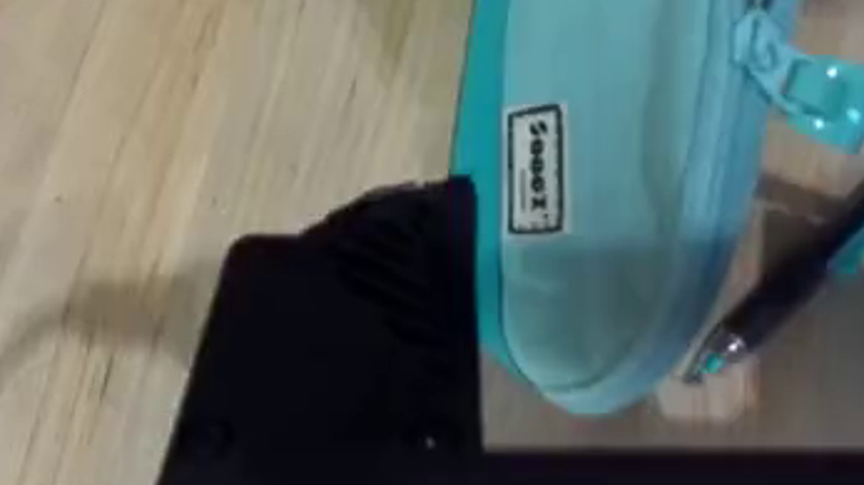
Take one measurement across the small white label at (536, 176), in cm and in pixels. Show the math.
Physical size ≈ 3.2 cm
Opposite edges: (536, 108), (536, 232)
Apparent size = 232 - 108 = 124 px
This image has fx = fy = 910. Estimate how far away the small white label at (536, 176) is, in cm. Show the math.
Distance = focal length * physical size / apparent size = 910 * 3.2 / 124 = 23.5 cm
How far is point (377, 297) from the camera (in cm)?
15.0
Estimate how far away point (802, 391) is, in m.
0.262
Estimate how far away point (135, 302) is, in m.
0.256
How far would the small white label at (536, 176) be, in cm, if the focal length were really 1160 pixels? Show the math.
Distance = focal length * physical size / apparent size = 1160 * 3.2 / 124 = 29.9 cm
